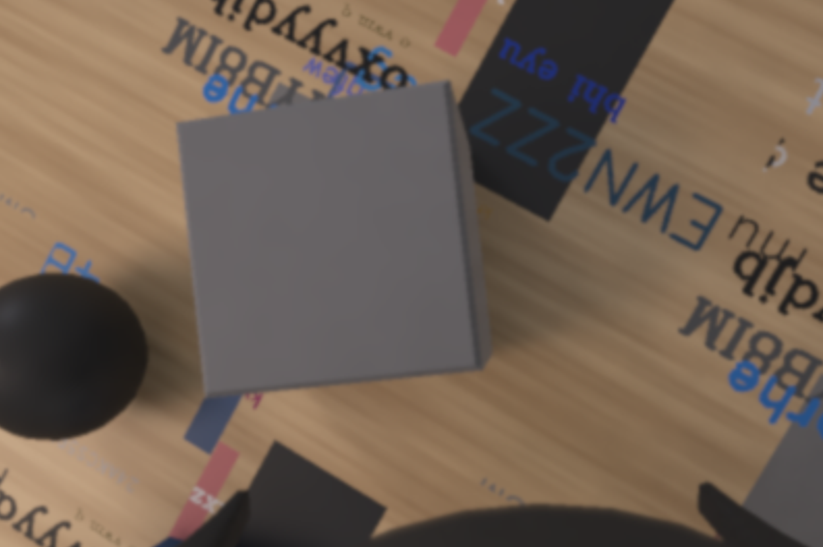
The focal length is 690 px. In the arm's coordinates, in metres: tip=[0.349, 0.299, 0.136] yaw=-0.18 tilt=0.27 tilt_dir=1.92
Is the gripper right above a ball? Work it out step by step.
Ball: at (52, 357)
Going straight down, the gripper lands at: (485, 453)
Gap right in the image ≈ -0.096 m
Gap up in the image ≈ 0.028 m
Image right, in the arm's axes = (cos(yaw), sin(yaw)) = (cos(-0.18), sin(-0.18)) = (0.984, -0.179)
Image up, in the arm's axes = (-sin(yaw), cos(yaw)) = (0.179, 0.984)
Move = gap right × image right + gap up × image up = -0.096 × (0.984, -0.179) + 0.028 × (0.179, 0.984) = (-0.089, 0.045) m
Goal = tip + move = (0.349, 0.299) + (-0.089, 0.045) = (0.260, 0.344) m
Distance to move = √((-0.089)² + 0.045²) = 0.100 m
Lined up (within 0.02 m)? 0.100 ≥ 0.02, so no
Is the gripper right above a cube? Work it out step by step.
Cube: at (334, 243)
Going straight down, the gripper lands at: (485, 453)
Gap right in the image ≈ -0.026 m
Gap up in the image ≈ 0.051 m
Image right, in the arm's axes = (cos(yaw), sin(yaw)) = (cos(-0.18), sin(-0.18)) = (0.984, -0.179)
Image up, in the arm's axes = (-sin(yaw), cos(yaw)) = (0.179, 0.984)
Move = gap right × image right + gap up × image up = -0.026 × (0.984, -0.179) + 0.051 × (0.179, 0.984) = (-0.016, 0.055) m
Goal = tip + move = (0.349, 0.299) + (-0.016, 0.055) = (0.333, 0.354) m
Distance to move = √((-0.016)² + 0.055²) = 0.057 m
Lined up (within 0.02 m)? 0.057 ≥ 0.02, so no
